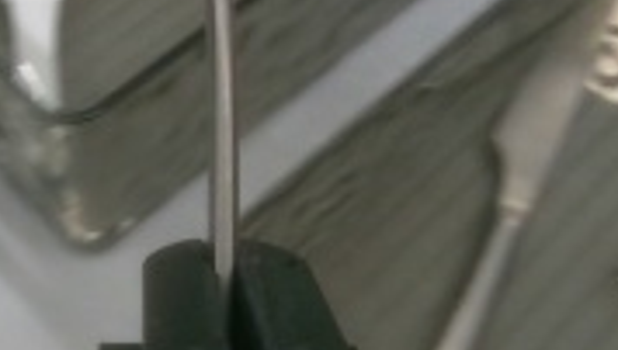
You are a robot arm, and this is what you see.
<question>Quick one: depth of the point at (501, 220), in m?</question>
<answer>0.260 m</answer>
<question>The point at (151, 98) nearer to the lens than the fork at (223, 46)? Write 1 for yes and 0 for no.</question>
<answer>0</answer>
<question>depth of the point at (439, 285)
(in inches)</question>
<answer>9.8 in</answer>
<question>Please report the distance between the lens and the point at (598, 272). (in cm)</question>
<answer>26.3 cm</answer>
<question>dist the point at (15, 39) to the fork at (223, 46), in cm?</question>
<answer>15.2 cm</answer>
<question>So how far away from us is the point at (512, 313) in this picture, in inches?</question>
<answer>9.8 in</answer>
